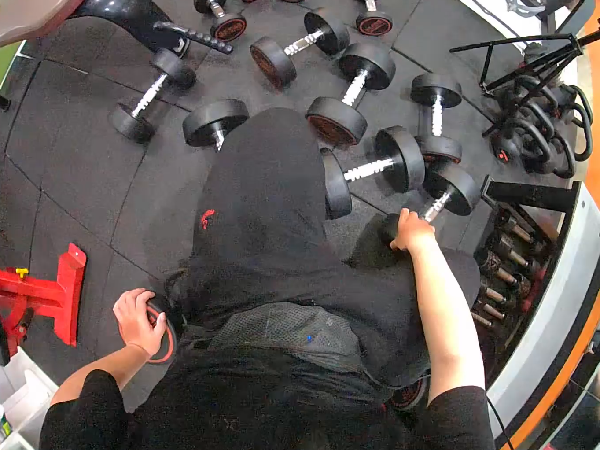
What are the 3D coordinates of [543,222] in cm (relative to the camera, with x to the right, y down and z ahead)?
(85.8, -2.1, 66.7)

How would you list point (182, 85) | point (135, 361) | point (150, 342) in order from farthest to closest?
1. point (182, 85)
2. point (150, 342)
3. point (135, 361)

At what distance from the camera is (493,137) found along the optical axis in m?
0.726

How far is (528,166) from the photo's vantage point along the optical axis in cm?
68.5

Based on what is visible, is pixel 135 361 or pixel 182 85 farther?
pixel 182 85

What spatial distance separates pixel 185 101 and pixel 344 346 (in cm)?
76.4

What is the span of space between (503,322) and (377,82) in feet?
3.082

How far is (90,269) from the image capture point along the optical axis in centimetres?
75.4

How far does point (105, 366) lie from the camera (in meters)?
0.338

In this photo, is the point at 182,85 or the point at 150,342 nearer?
the point at 150,342

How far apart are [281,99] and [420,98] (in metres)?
0.417

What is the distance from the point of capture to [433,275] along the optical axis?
0.391 metres

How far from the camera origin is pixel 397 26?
0.710m

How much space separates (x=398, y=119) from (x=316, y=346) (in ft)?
2.255

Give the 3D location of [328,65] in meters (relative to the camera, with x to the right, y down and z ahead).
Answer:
(0.084, -0.514, 0.759)

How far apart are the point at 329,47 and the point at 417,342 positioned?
78.5cm

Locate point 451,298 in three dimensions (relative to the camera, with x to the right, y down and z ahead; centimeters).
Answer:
(22.9, 11.1, 35.4)

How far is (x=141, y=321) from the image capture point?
473 millimetres

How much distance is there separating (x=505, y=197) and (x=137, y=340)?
1.140m

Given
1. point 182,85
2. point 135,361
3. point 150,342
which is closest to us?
point 135,361

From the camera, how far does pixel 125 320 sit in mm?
471

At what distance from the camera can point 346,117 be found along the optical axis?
0.603 meters
